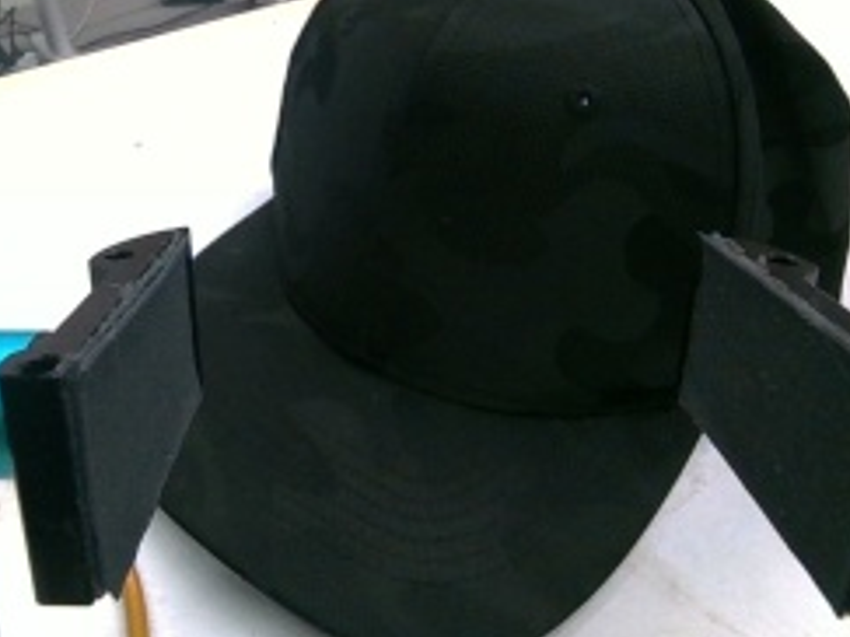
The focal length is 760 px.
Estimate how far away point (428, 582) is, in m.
0.189
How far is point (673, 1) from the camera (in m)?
0.194
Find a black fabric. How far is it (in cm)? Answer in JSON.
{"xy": [543, 113], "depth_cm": 19.7}
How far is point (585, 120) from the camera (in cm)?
19.5
